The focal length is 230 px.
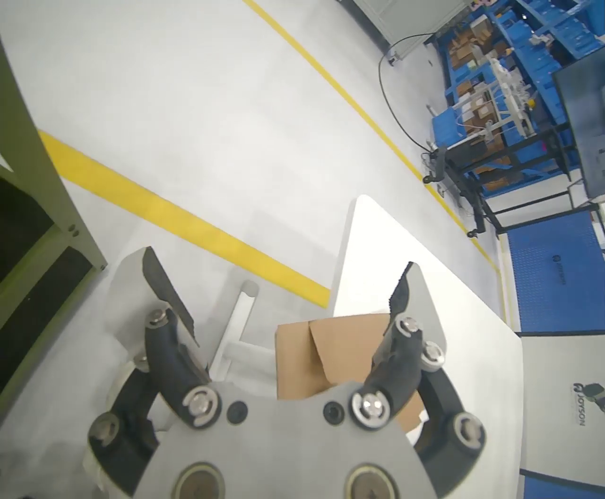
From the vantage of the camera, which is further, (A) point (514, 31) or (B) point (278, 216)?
(A) point (514, 31)

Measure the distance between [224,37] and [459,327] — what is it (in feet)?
5.068

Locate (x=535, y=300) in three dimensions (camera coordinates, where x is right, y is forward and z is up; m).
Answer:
(3.028, 2.554, -0.579)

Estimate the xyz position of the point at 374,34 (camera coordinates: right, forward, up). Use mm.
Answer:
(935, 2312, 2392)

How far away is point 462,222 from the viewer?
2.452 m

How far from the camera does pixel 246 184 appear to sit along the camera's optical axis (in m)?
0.978

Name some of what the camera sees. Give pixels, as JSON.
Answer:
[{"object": "carton", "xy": [326, 355]}]

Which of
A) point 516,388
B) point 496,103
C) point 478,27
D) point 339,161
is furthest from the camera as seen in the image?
point 478,27

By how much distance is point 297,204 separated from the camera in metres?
1.114

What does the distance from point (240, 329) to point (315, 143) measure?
1.080 metres

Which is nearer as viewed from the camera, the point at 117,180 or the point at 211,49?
the point at 117,180

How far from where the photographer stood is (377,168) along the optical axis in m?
1.634

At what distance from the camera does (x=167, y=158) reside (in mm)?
809

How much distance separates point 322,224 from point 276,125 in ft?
1.836

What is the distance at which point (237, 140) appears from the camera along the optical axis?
3.277 ft

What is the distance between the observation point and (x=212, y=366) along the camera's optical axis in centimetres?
72.9

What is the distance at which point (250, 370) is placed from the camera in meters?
0.796

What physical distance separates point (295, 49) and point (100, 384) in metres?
1.935
